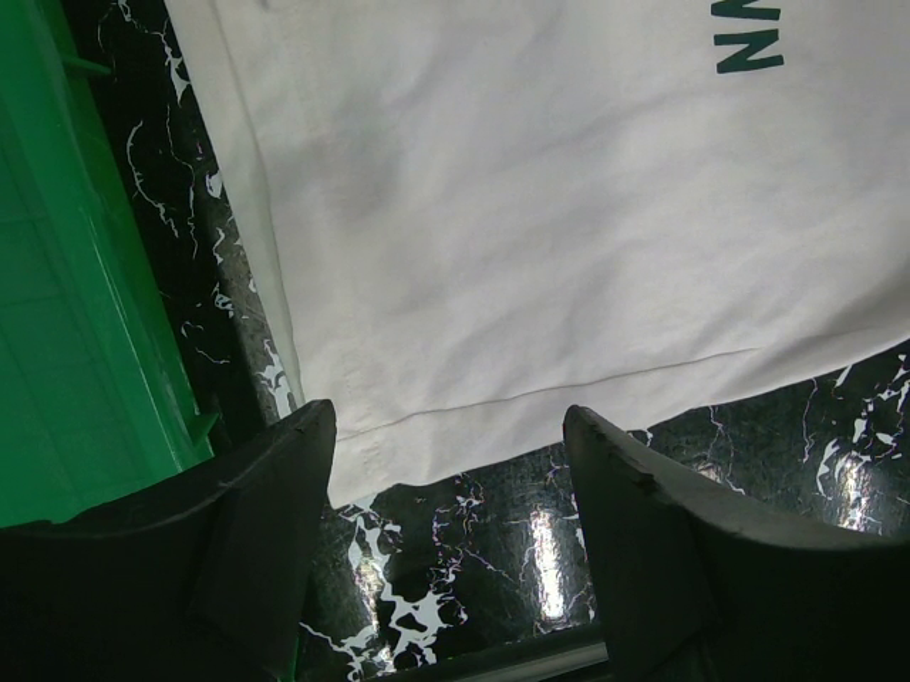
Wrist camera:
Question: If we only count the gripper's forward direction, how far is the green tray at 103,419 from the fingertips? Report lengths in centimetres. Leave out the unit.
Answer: 4

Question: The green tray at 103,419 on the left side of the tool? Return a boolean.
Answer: True

